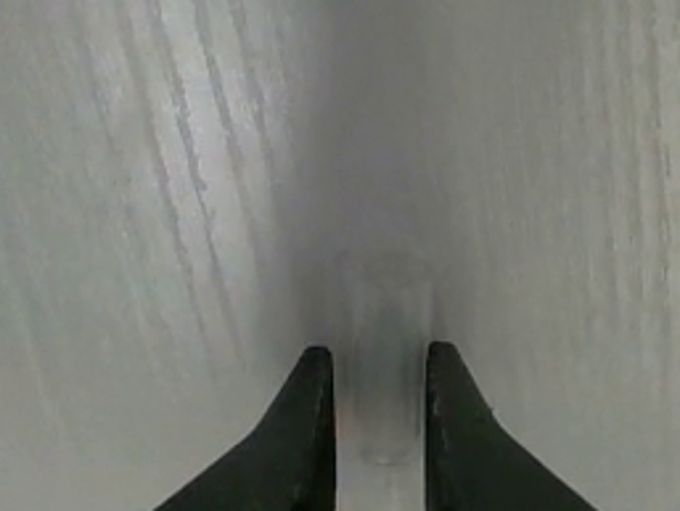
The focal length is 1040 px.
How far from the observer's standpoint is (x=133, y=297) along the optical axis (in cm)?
14.8

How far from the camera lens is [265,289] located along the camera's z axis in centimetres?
14.7

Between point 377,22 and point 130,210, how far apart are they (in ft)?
0.139

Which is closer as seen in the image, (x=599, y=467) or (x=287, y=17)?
(x=287, y=17)

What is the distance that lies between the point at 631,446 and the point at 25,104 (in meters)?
0.099

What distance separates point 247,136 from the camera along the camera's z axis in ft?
0.448

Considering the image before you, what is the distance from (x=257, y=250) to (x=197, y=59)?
2.8 cm

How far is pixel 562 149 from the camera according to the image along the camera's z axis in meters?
0.134

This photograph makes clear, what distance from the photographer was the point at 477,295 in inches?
5.68

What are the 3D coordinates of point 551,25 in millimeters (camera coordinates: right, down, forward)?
(26, -29, 127)

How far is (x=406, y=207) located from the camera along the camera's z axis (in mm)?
139

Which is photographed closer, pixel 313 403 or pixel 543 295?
pixel 313 403

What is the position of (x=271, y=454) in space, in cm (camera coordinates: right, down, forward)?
(-0.7, 1.9, 10.3)

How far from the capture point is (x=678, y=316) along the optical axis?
0.471 feet

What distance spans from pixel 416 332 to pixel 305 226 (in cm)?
2.2

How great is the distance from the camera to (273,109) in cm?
13.5
